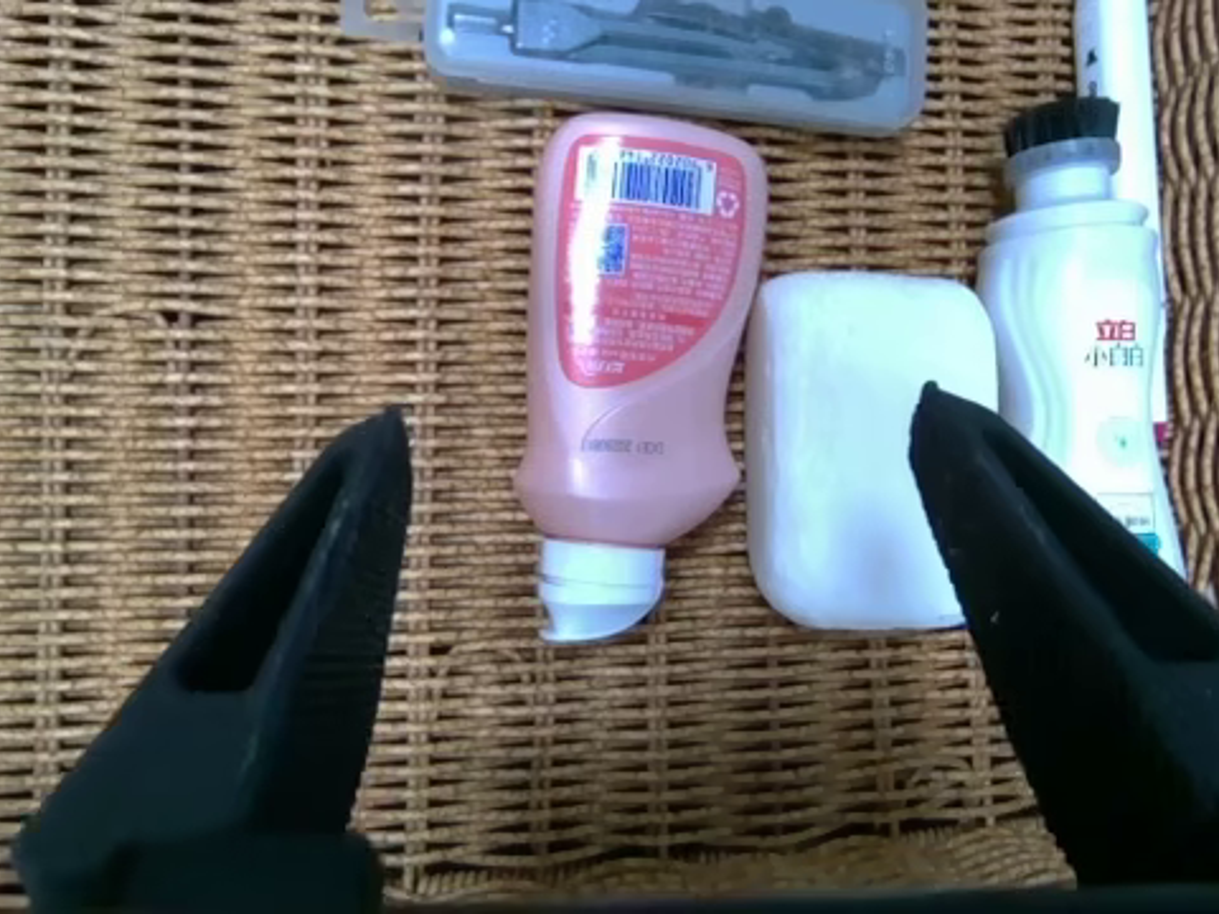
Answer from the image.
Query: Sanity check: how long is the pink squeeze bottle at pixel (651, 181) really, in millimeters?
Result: Roughly 115 mm.
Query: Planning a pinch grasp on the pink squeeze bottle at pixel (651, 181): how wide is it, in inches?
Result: Roughly 1.8 in.
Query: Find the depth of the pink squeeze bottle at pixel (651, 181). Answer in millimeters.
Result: Roughly 184 mm.
